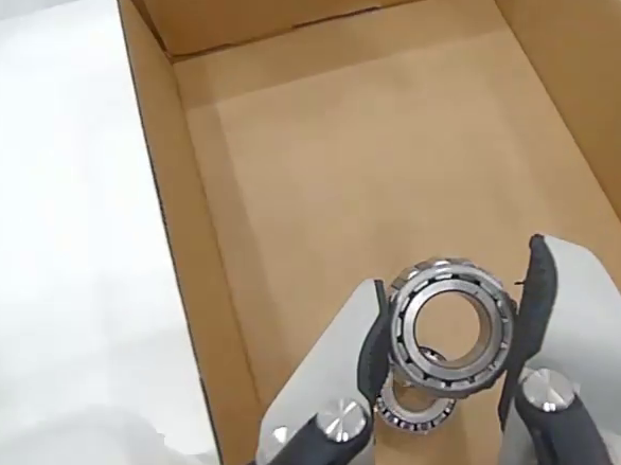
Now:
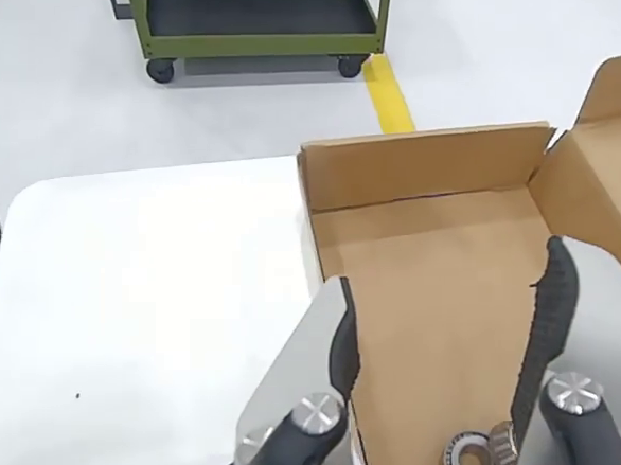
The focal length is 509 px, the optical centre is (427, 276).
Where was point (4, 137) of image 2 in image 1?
out of view
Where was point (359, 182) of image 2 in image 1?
[230, 3]
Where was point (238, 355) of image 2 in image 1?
[89, 270]
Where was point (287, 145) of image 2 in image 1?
hidden
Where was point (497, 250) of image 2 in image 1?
[444, 83]
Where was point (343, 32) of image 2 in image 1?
out of view
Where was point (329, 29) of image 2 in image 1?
out of view
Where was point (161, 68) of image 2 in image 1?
out of view
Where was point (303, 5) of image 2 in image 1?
out of view
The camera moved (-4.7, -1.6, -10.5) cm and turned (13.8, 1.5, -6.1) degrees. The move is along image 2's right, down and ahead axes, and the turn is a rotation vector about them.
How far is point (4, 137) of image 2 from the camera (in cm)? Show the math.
Same point in image 1: out of view, so can't triangulate
Depth ~ 116.0 cm
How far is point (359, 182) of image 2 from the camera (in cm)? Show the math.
Same point in image 1: (230, 3)
Lens distortion: small
Without the rotation = (230, 3) rotated by (-13.8, -1.5, 6.1) degrees = (256, 126)
Shift in x = 256 - 359 = -103 px
Pixels from centre = 256 - 427 = -171 px
Depth = (focal length * move right - pixels from centre * move ahead) / shift = (509 * (-4.7) - (-171) * (-10.5)) / (-103) = (-2392.3 - 1795.5) / (-103) = -4187.8 / (-103) = 40.7 cm
